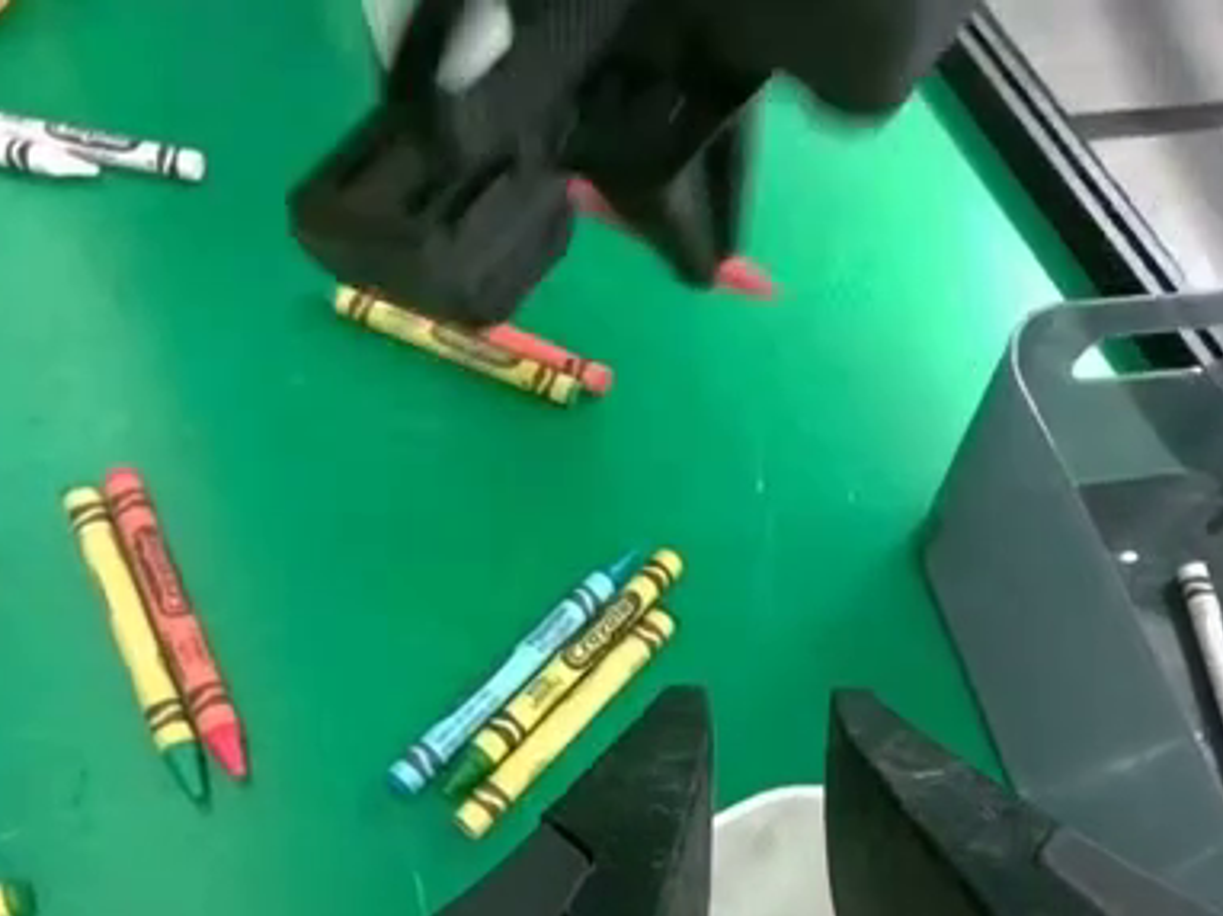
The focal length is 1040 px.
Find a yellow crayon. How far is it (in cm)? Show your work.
Pixel: (520, 770)
Edges: (460, 828), (668, 620)
Apparent span = √((668 - 460)² + (828 - 620)²) = 294 px
Physical span ≈ 7.7 cm
Depth = focal length · physical span / apparent span = 1040 · 7.7 / 294 = 27.2 cm
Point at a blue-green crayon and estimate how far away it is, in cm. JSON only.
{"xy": [414, 770], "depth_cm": 25.1}
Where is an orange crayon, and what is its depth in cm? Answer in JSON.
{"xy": [187, 645], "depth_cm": 25.6}
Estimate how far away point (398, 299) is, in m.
0.195
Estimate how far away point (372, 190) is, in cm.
19.3
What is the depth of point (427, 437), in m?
0.305
